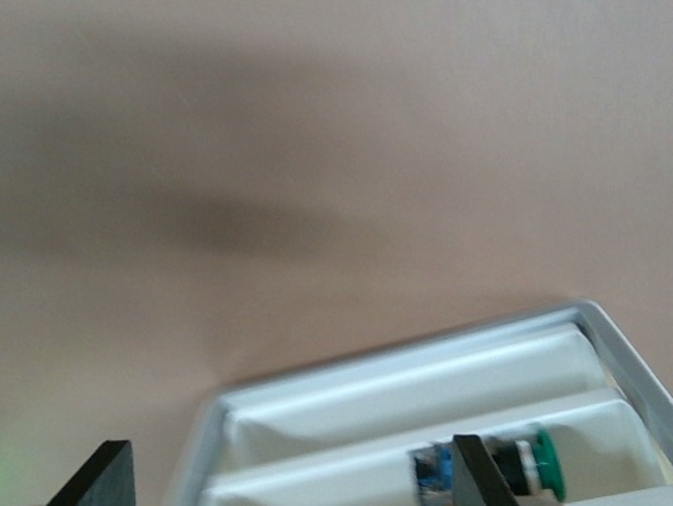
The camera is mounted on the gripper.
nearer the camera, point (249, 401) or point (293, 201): Point (293, 201).
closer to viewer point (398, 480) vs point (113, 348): Point (398, 480).
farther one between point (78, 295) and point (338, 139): Point (78, 295).
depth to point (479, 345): 365 millimeters.
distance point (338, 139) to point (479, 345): 166 millimeters.
